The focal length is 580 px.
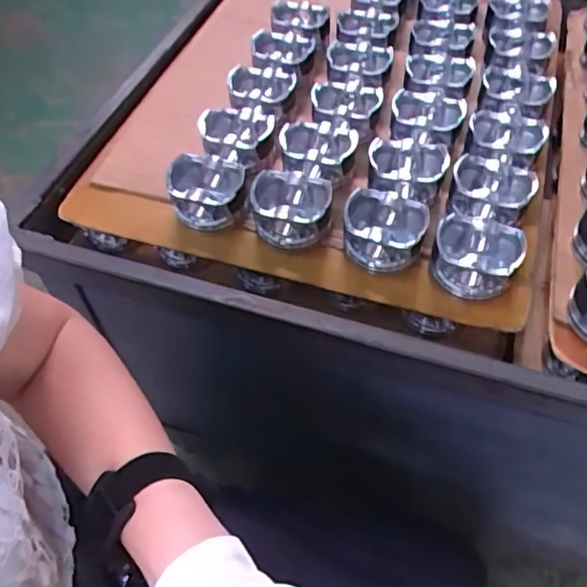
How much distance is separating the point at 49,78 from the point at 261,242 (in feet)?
4.889

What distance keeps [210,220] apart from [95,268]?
12.4cm

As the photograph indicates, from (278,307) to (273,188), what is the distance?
136 millimetres

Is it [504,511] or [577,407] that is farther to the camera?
[504,511]

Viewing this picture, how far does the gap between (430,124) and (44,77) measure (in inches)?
60.59

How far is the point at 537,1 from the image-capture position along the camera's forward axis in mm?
805

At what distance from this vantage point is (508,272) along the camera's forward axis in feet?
1.715

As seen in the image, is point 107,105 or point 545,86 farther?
point 107,105

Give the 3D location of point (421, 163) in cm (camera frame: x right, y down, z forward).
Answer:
(13.9, -14.2, 62.7)

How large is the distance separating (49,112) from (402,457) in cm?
155.3

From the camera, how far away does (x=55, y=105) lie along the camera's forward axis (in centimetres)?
174.5

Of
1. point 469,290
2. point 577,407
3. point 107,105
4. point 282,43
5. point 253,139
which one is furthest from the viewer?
point 107,105

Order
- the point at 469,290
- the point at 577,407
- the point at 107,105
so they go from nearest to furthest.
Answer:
the point at 577,407 → the point at 469,290 → the point at 107,105

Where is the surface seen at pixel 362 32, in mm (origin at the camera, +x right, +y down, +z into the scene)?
(87, -333, 734)

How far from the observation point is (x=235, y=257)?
0.593 meters

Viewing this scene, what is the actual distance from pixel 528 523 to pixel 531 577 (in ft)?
1.050

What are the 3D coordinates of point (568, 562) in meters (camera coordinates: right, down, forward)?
(0.409, 0.400, 0.858)

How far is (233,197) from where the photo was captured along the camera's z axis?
58.5cm

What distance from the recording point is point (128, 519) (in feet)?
0.990

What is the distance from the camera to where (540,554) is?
0.878 metres

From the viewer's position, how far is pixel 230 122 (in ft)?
2.178

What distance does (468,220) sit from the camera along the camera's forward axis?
0.556 metres

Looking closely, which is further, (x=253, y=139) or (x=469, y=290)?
(x=253, y=139)
